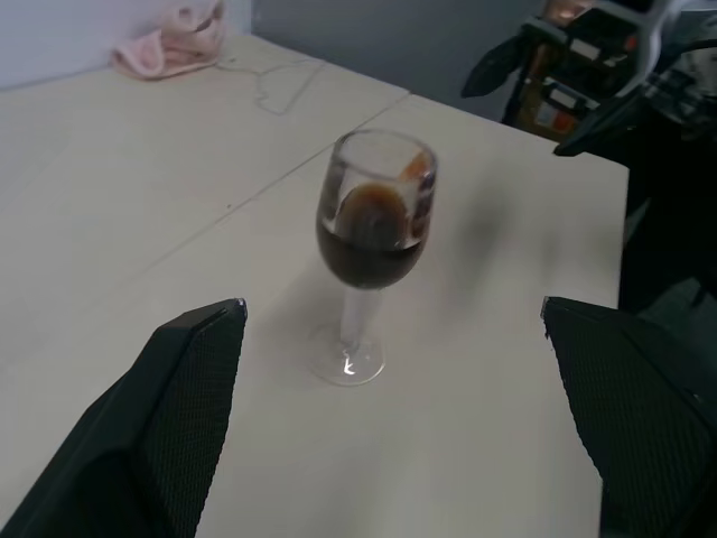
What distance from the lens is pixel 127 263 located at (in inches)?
14.63

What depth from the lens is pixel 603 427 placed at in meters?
0.080

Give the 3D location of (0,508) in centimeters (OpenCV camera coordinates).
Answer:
(-19.3, 12.6, 23.5)

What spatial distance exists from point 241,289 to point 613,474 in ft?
1.080

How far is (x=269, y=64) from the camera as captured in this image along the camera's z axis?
2.509 ft

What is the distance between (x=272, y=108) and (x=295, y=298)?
379 millimetres

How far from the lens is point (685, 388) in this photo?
2.49 inches

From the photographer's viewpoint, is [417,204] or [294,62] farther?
[294,62]

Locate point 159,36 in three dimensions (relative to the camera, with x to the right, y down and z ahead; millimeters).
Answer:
(-317, -370, 687)

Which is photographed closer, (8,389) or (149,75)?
(8,389)

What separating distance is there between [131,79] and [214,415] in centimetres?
70.7

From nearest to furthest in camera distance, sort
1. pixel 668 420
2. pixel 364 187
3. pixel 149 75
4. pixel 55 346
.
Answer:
pixel 668 420 → pixel 364 187 → pixel 55 346 → pixel 149 75

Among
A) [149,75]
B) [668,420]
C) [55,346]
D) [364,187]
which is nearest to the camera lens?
[668,420]

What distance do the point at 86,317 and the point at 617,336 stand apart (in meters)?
0.353

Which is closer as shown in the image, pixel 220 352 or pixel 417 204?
pixel 220 352

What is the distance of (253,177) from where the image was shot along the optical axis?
1.622ft

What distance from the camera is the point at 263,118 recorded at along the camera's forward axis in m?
0.610

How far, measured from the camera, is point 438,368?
34.5cm

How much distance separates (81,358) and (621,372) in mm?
333

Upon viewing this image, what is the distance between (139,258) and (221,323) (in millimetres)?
333

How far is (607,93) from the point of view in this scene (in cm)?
28.3

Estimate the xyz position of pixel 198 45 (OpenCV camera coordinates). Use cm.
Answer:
(-27.7, -38.7, 74.8)

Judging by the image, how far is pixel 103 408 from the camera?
2.43 inches
